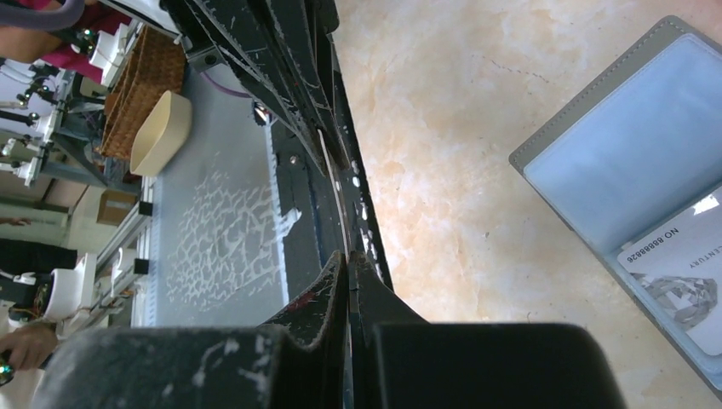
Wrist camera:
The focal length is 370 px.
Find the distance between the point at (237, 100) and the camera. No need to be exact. Approximately 55 cm
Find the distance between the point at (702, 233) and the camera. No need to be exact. Approximately 16 cm
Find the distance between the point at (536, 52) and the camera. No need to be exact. Approximately 25 cm
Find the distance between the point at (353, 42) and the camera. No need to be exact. Approximately 39 cm
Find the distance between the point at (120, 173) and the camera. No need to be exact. Approximately 367 cm
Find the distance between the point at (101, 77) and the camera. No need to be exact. Approximately 120 cm
